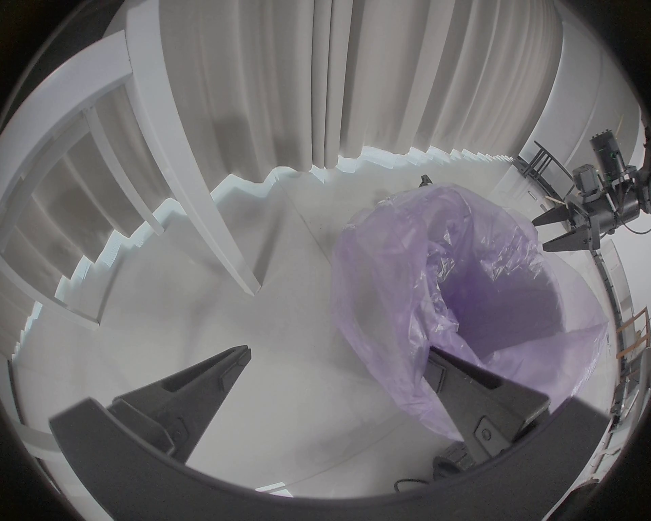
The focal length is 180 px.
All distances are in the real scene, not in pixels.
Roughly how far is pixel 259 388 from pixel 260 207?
17.13 inches

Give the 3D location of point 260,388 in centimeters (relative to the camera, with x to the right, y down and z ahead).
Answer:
(-11.0, 21.3, 24.6)

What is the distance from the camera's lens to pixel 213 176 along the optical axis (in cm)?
44.1

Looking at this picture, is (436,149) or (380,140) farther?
(436,149)

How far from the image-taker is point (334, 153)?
0.51 metres

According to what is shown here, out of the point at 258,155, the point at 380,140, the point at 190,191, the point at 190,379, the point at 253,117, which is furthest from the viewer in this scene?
the point at 380,140

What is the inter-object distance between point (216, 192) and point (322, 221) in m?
0.37

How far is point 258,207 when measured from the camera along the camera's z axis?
46.9 centimetres

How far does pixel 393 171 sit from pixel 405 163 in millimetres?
136

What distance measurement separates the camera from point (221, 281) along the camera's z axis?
0.34 metres

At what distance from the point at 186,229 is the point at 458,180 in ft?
3.67

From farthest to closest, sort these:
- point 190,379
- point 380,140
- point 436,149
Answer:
point 436,149
point 380,140
point 190,379

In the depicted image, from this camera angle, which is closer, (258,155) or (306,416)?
(306,416)

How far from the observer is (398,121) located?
0.54 meters

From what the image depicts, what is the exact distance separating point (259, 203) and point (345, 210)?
247mm

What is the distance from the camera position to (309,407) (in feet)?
0.78

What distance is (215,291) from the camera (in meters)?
0.33

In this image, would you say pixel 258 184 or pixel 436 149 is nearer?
pixel 258 184

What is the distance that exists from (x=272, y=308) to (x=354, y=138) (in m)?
0.59

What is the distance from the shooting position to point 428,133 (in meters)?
0.62

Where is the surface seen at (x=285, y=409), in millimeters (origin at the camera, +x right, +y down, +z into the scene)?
(-66, 242, 231)

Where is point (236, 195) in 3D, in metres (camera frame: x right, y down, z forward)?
(-0.279, -0.208, 0.494)

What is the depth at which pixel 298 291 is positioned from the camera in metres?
0.35
